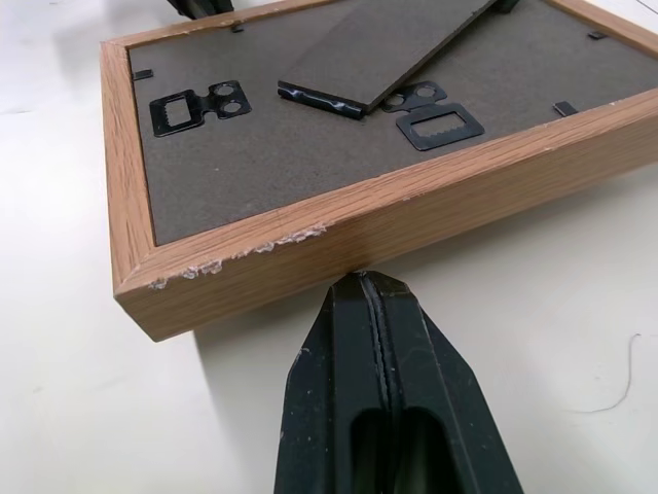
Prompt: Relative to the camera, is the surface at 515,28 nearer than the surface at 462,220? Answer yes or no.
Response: no

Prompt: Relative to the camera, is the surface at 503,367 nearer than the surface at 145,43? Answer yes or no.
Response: yes

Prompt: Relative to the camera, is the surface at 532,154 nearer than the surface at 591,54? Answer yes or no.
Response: yes

